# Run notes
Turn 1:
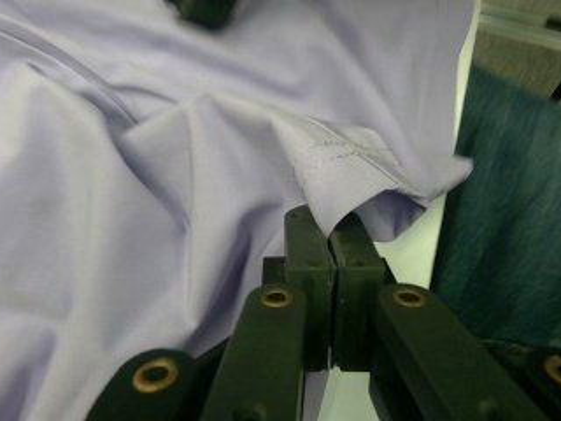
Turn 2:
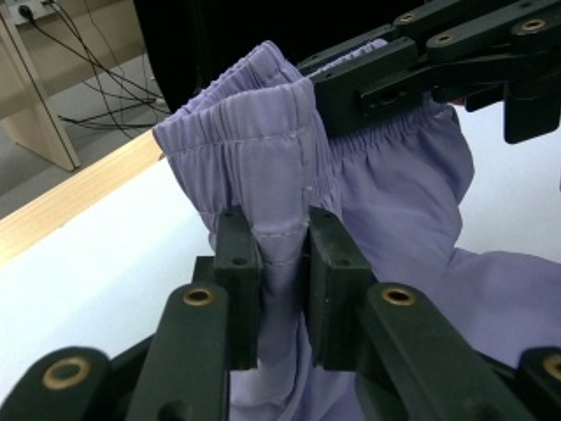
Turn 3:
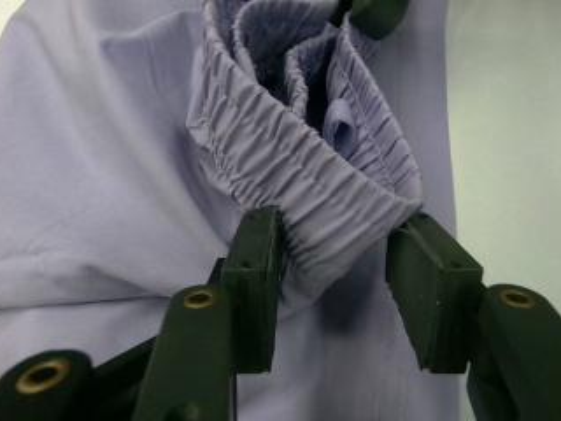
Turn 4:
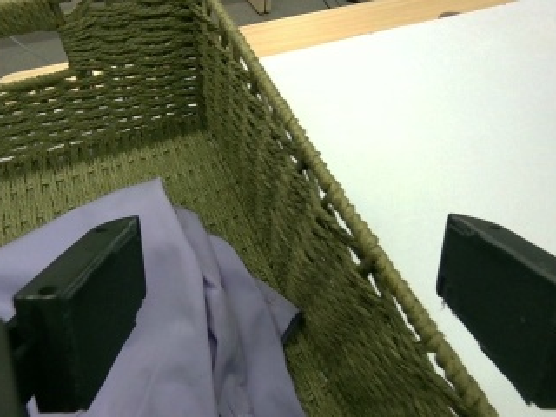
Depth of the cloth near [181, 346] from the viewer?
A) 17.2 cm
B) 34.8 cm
A
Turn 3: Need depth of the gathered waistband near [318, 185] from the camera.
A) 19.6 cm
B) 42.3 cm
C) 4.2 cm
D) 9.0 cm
D
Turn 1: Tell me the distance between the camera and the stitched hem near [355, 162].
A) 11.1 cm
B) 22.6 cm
A
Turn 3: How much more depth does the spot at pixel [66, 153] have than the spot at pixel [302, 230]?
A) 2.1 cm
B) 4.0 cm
B
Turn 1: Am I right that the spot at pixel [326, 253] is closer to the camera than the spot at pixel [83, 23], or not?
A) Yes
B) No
A
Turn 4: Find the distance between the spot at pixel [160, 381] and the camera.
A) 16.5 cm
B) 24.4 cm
A
